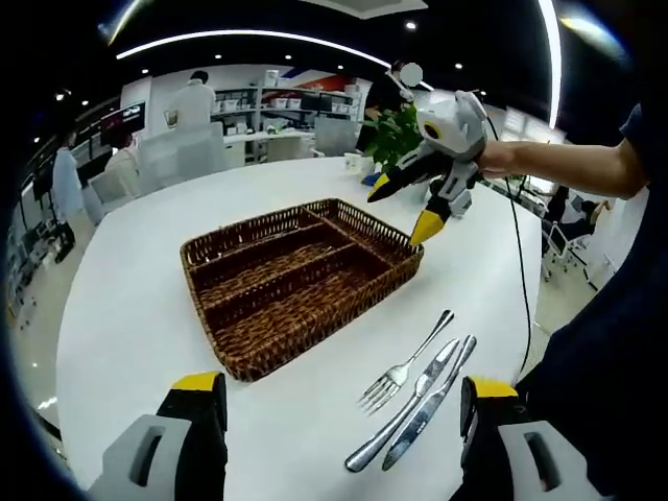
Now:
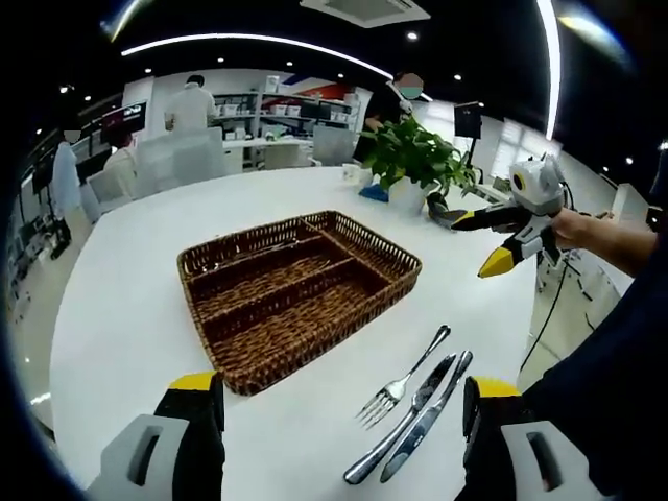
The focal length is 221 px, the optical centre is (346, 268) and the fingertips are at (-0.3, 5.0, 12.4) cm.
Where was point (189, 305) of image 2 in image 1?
[191, 293]
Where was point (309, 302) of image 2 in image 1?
[311, 287]
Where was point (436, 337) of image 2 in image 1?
[440, 322]
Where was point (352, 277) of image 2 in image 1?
[354, 262]
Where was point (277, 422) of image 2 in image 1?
[278, 408]
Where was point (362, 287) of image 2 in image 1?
[364, 272]
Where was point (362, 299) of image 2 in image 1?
[364, 283]
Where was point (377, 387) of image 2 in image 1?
[380, 372]
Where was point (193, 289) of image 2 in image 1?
[196, 278]
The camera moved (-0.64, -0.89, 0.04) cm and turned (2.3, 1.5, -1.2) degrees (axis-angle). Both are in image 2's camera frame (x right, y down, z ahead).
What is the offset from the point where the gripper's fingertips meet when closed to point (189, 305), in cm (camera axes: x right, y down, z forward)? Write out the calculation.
In image 1: (191, 293)
Lens distortion: too large to triangulate
Depth ~ 21.1 cm
Right of the camera ~ -18.6 cm
Down from the camera ~ 4.3 cm
Offset = (right, down, depth) - fingertips = (-18.6, 4.3, 21.1) - (-0.3, 5.0, 12.4) = (-18.3, -0.7, 8.7) cm
Would closing now pinch that exact spot? no
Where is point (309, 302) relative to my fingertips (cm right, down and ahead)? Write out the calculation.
In image 1: (311, 287)
Lens distortion: small
Corrected for the turn = (311, 287) rotated by (-2.3, -1.5, 1.2) degrees = (304, 295)
Disparity in y = 295 - 302 = -7 px, too small to triangulate
Depth ~ 31.4 cm
Right of the camera = (x - centre x) * depth / focal length = (309 - 346) * 31.4 / 221 = -5.3 cm
Down from the camera = (y - centre y) * depth / focal length = (302 - 268) * 31.4 / 221 = 4.8 cm
Offset = (right, down, depth) - fingertips = (-5.3, 4.8, 31.4) - (-0.3, 5.0, 12.4) = (-5.0, -0.2, 19.0) cm
Would closing now pinch that exact spot? no
